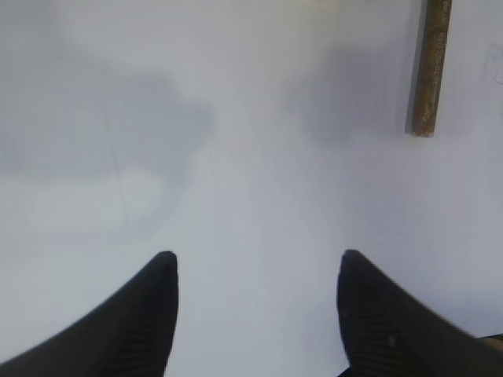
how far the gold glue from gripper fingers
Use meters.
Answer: 0.209 m
